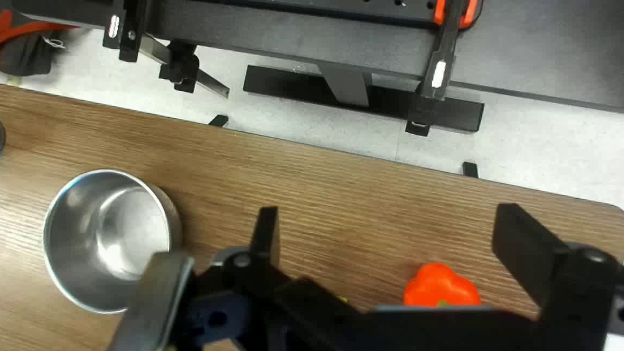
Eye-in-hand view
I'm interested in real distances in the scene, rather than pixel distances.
distance from point (424, 152) to point (288, 268) is roughly 75.0 centimetres
In camera coordinates, point (397, 41) has a depth of 33.6 centimetres.
Of point (129, 138) and point (424, 152), the lower depth value goes to point (129, 138).
Between point (34, 216) and point (414, 166), the greater distance from the camera belongs to point (34, 216).
Comparing how far point (288, 268) and point (267, 316) are from the camera, the farther is point (288, 268).
Point (397, 41) and point (34, 216) sit about 38.8 centimetres from each other.
